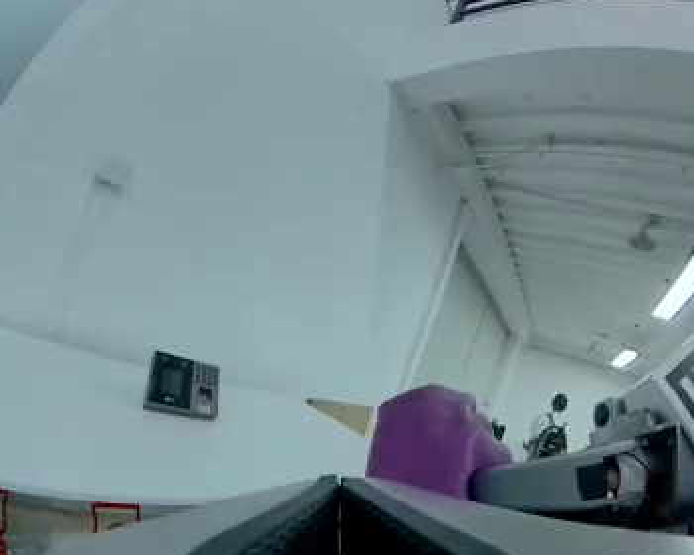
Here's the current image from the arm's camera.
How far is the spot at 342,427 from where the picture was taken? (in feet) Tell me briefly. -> 3.0 ft from the camera.
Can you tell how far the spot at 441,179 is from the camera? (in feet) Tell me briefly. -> I'd estimate 7.2 ft.
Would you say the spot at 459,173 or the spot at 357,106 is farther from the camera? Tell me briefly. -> The spot at 459,173.
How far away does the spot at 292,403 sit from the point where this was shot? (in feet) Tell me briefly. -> It's about 3.3 ft away.
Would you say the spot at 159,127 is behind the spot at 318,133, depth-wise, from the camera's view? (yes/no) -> No.
